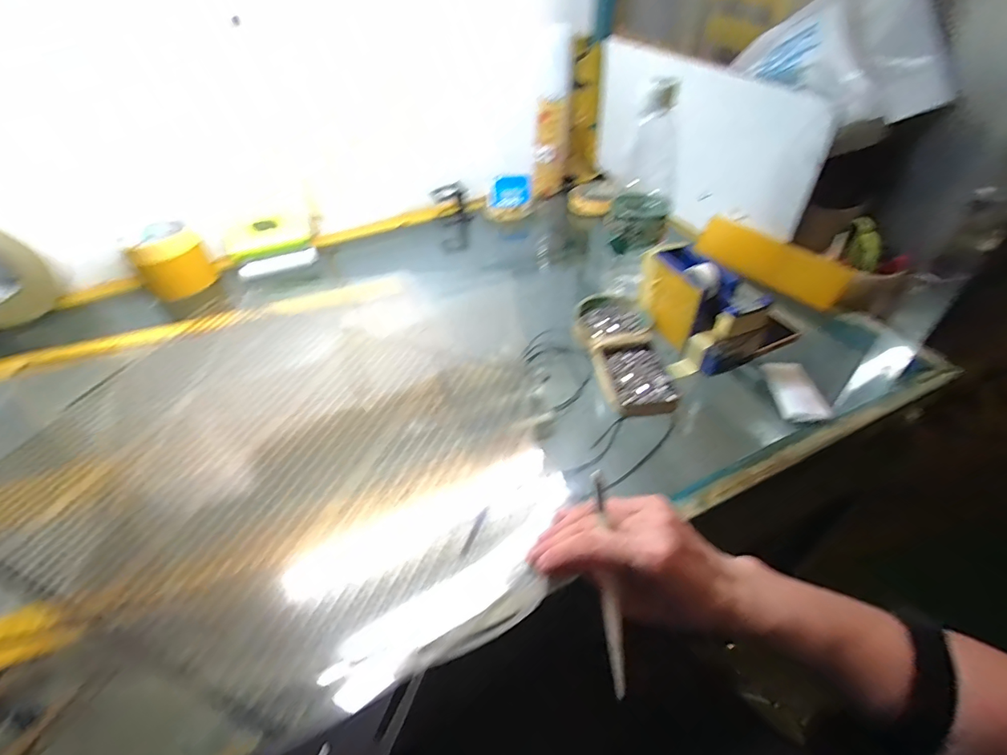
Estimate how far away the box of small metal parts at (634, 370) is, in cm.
44.9
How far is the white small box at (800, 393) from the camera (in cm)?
43.3
